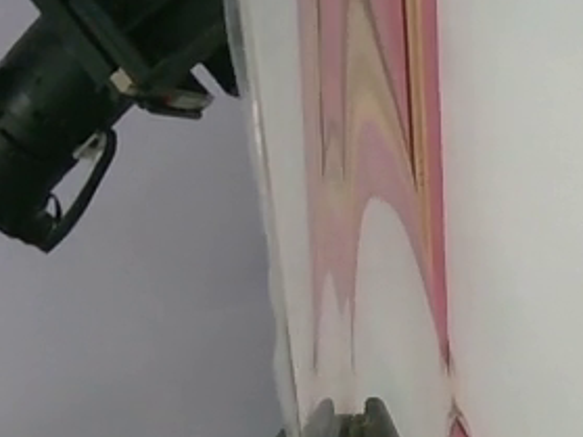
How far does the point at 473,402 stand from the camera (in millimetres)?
403

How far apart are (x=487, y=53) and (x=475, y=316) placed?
0.13 m

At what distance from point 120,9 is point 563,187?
0.686 ft

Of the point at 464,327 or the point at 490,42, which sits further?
the point at 464,327

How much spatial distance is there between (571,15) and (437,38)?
0.13m

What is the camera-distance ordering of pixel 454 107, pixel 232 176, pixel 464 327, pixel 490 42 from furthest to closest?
pixel 232 176
pixel 464 327
pixel 454 107
pixel 490 42

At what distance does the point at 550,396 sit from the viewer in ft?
0.98

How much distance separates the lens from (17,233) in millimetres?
431

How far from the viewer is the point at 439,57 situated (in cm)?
36.2

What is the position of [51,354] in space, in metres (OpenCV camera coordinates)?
(-0.228, 0.131, 0.803)

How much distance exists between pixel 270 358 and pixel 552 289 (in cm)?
58.8

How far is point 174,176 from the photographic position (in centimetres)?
76.5

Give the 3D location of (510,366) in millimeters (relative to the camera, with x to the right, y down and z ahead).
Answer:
(93, 63, 337)

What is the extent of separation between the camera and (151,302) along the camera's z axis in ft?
2.63

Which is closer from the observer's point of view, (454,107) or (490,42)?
(490,42)

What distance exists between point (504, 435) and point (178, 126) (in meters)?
0.47

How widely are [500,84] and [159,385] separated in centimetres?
61.6

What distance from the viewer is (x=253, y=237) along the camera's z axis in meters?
0.80

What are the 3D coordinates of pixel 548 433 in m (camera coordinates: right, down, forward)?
(0.100, 0.083, 0.304)

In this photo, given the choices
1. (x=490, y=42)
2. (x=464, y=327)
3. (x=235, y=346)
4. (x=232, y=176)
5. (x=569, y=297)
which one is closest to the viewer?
(x=569, y=297)

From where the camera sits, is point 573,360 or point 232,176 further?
point 232,176

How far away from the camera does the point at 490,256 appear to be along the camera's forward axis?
0.34m

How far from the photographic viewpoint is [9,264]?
769 millimetres
